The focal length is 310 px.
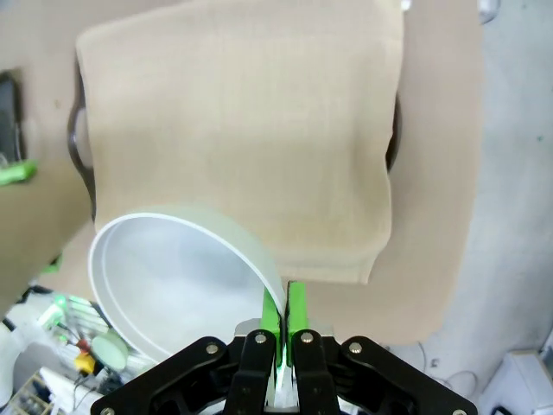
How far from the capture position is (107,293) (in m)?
0.17

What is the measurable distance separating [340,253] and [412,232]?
9.7cm

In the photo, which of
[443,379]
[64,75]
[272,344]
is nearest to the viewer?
[272,344]

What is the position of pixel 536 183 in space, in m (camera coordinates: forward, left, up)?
(1.091, -1.192, 0.140)

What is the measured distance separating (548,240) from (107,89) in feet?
5.95

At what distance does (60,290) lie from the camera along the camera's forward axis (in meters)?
0.52

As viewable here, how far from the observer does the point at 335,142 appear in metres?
0.33

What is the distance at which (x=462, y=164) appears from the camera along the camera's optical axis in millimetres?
322

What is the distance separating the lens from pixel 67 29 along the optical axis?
340 millimetres

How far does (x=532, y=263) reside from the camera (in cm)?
121.2

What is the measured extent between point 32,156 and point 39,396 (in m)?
3.52

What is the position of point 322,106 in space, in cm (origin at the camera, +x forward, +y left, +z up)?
(32.3, -4.9, 11.6)

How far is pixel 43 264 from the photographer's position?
0.18m

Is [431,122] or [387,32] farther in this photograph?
[431,122]

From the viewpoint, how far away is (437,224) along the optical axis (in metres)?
0.35

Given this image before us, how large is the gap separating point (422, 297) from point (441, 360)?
1.52 m

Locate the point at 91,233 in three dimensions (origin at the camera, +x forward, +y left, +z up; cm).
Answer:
(45.0, 30.3, -3.1)

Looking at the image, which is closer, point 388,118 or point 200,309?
point 200,309

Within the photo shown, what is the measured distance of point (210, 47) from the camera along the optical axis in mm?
317

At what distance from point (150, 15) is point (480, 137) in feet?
1.36

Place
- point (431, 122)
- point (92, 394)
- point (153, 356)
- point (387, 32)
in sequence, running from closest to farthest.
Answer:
point (153, 356), point (387, 32), point (431, 122), point (92, 394)

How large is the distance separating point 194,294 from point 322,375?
0.12 meters

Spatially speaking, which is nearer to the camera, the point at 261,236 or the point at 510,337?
the point at 261,236
